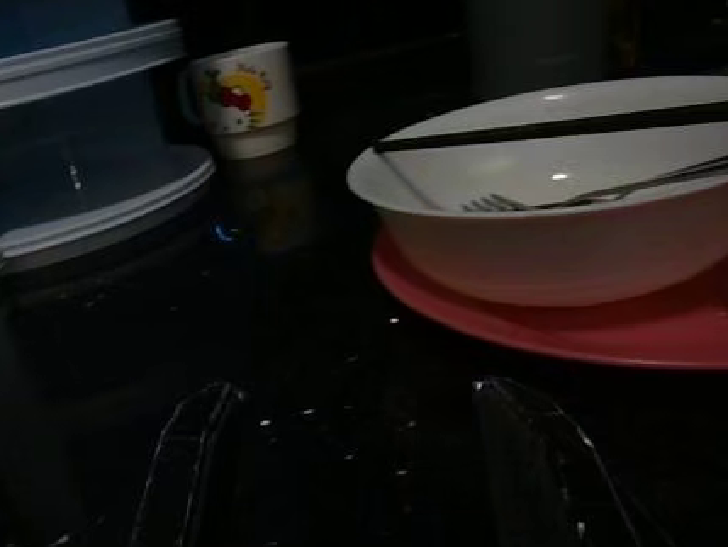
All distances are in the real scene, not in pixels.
The distance of the point at <404, 141> from the point at <637, 21> is about 446 millimetres.
The point at <560, 116> and the point at <168, 513> are 284 millimetres apart.
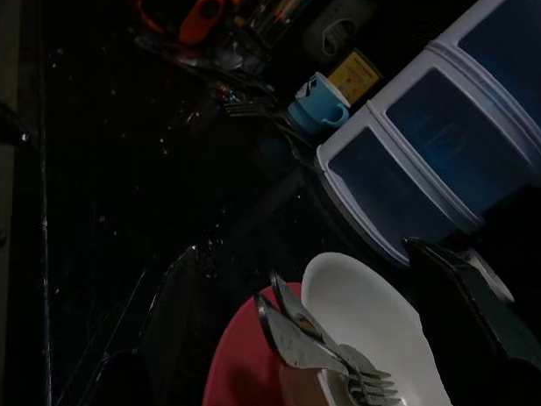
The distance of the point at <277, 33> from the point at <220, 92> is about 248 millimetres.
The point at <167, 343> and the point at <330, 42> are 635 millimetres apart.
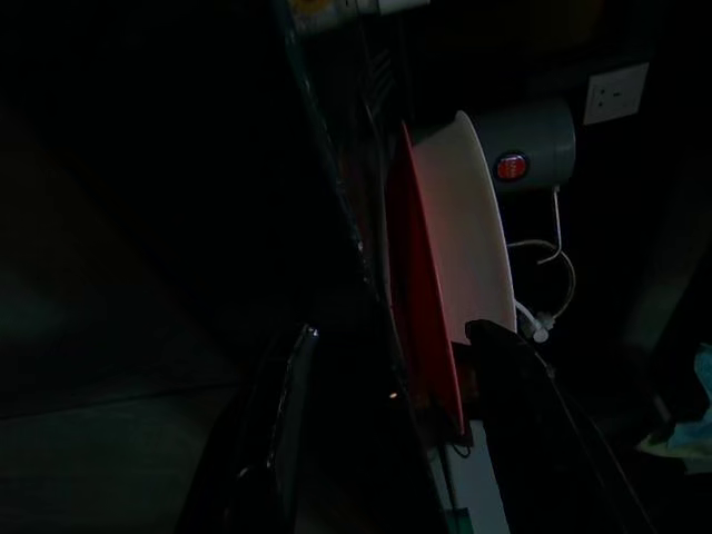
The distance of the point at <649, 389> from the point at <149, 417> is about 1144 millimetres.
The point at <487, 189> and the point at <33, 306> are 198 millimetres apart.
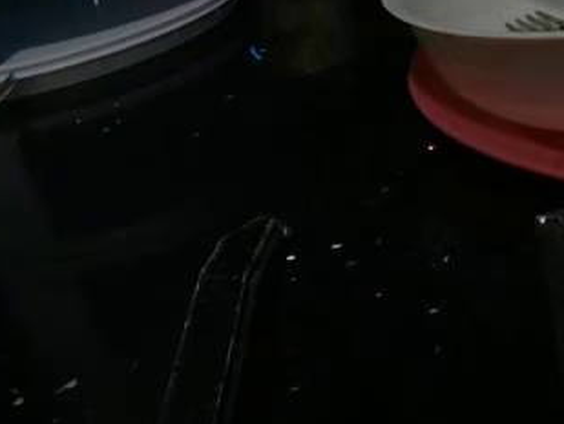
The distance of the point at <550, 79> from the point at <241, 46> is about 255 millimetres.
The point at <537, 84> and the point at <139, 216> are 150 millimetres apart.
